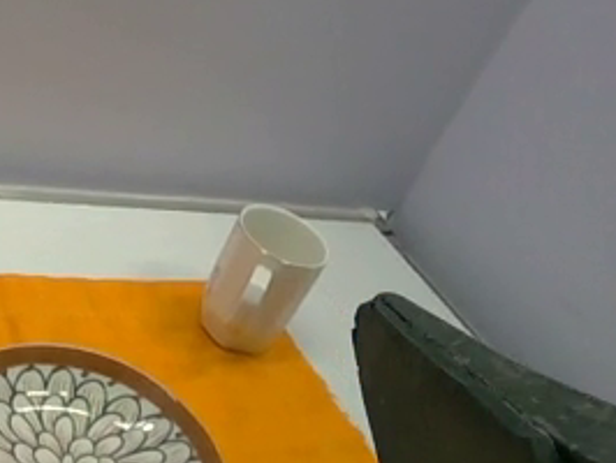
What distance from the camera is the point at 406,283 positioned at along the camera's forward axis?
1.043m

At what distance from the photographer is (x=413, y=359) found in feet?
0.417

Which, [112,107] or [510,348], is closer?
[112,107]

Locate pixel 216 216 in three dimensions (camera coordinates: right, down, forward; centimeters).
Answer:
(-9.9, -1.6, 96.9)

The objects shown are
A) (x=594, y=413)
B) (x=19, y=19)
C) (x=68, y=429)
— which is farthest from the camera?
(x=19, y=19)

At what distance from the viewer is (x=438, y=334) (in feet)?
0.410

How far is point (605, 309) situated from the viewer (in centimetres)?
97.6

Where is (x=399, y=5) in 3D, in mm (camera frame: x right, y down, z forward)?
(91, -233, 960)

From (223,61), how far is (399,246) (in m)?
0.383

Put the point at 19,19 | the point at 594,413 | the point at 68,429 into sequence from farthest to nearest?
1. the point at 19,19
2. the point at 68,429
3. the point at 594,413

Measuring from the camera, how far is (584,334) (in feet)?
3.256

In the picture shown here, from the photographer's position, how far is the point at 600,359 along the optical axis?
0.979 metres

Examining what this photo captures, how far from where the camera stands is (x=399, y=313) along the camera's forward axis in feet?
0.448

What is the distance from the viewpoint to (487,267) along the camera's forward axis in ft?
3.561

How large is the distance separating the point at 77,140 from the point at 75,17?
133 millimetres

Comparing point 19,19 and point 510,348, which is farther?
point 510,348

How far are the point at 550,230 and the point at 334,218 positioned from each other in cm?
23.5

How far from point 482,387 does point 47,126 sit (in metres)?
0.775

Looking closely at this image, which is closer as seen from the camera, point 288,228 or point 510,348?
point 288,228

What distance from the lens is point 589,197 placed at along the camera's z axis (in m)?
0.992

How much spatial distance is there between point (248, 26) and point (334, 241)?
284 mm

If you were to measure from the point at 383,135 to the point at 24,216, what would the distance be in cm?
45.2

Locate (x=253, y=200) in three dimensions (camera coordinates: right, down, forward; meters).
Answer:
(-0.064, -0.036, 1.037)
